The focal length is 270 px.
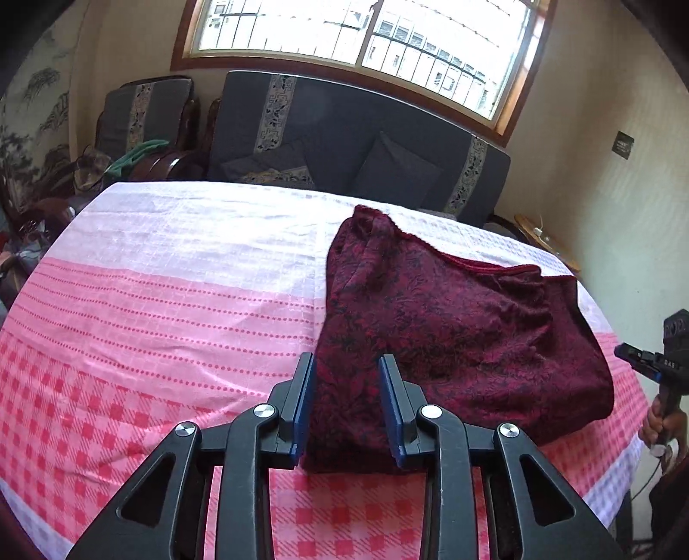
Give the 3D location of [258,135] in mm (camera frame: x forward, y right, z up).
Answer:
(1017, -398, 718)

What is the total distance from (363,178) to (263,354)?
1090 millimetres

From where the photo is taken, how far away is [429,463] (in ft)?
0.21

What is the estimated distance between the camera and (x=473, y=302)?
257 millimetres

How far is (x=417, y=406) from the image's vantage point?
0.08 meters

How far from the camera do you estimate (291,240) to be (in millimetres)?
351

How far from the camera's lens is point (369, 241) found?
252 mm

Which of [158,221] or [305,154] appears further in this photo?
[305,154]

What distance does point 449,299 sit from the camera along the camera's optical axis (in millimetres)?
247

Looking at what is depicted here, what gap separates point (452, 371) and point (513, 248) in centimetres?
58.1

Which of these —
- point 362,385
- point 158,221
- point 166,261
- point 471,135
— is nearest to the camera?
point 362,385

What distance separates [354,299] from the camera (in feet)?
0.67

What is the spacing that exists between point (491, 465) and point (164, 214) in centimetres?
44.7

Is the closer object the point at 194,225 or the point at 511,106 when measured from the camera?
the point at 194,225

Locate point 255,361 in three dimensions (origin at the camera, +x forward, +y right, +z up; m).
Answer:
(0.215, -0.078, -0.060)

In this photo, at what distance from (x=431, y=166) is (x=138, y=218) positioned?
1201 millimetres

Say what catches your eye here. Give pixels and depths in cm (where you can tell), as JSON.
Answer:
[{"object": "dark red patterned garment", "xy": [452, 327], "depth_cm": 21.9}, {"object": "small wooden side table", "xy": [542, 241], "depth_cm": 116.7}, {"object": "armchair", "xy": [146, 116]}, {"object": "bright window", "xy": [344, 30]}]

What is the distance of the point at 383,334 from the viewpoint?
0.634 ft
